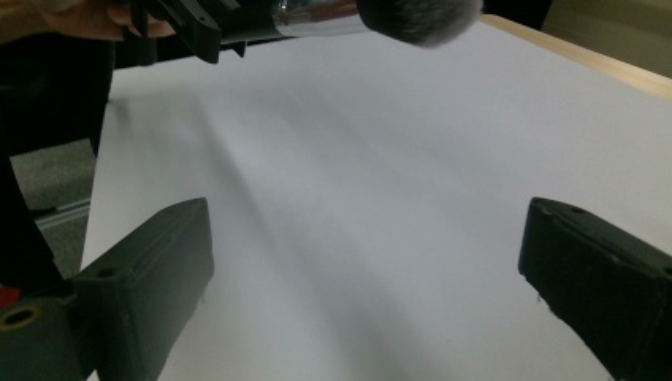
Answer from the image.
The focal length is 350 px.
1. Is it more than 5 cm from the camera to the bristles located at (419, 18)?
yes
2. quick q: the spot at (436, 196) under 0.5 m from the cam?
yes
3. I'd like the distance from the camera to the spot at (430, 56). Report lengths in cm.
I'd say 41.8 cm.
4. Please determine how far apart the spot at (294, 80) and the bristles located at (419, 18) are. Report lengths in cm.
I get 29.7 cm.
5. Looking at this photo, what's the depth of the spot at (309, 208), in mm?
That's 243 mm.
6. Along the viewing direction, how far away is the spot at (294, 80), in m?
0.391 m.
